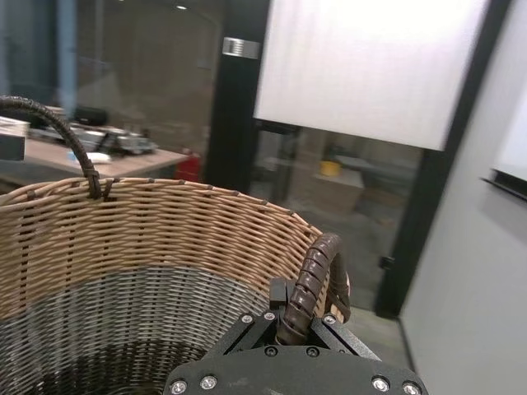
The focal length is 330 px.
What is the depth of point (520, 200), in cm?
100.6
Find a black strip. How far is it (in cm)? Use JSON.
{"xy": [436, 162], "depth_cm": 159.7}
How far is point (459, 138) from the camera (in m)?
1.534
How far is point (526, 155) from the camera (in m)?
1.026
